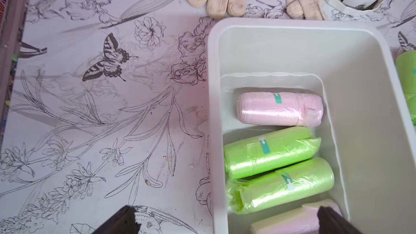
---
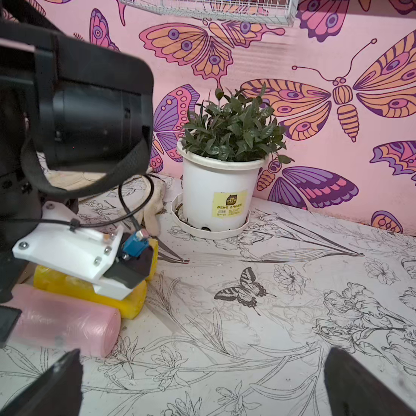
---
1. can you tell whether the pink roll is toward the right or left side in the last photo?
Left
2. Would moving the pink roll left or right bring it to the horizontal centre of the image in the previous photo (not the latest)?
Left
